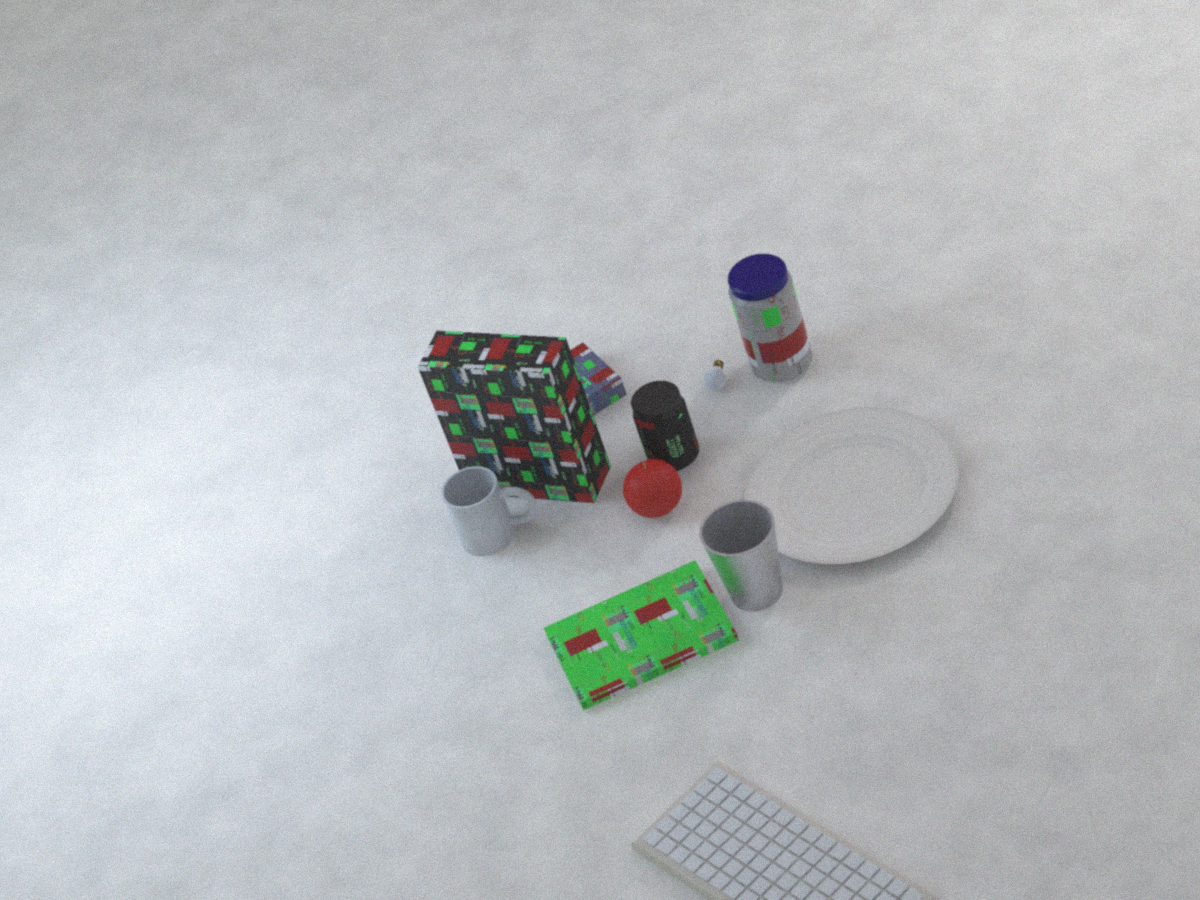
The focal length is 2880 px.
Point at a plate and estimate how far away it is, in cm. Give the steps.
Position in the image: (854, 484)
Opposite edges: (776, 528), (942, 433)
Size in the image = sqrt((942 - 776)**2 + (528 - 433)**2) = 191 px
Physical size ~ 21.7 cm
Depth = focal length * physical size / size in the image = 2880 * 21.7 / 191 = 327.2 cm
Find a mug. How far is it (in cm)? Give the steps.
Position in the image: (483, 510)
Opposite edges: (448, 478), (513, 536)
Size in the image = sqrt((513 - 448)**2 + (536 - 478)**2) = 87 px
Physical size ~ 9.9 cm
Depth = focal length * physical size / size in the image = 2880 * 9.9 / 87 = 327.7 cm
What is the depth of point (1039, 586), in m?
3.038
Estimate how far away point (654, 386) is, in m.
3.267
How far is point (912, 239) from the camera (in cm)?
348.5
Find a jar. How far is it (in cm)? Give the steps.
Position in the image: (664, 424)
Opposite edges: (649, 382), (679, 469)
Size in the image = sqrt((679 - 649)**2 + (469 - 382)**2) = 92 px
Physical size ~ 10.6 cm
Depth = focal length * physical size / size in the image = 2880 * 10.6 / 92 = 331.8 cm
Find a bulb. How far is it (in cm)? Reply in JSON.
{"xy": [715, 376], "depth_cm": 336.2}
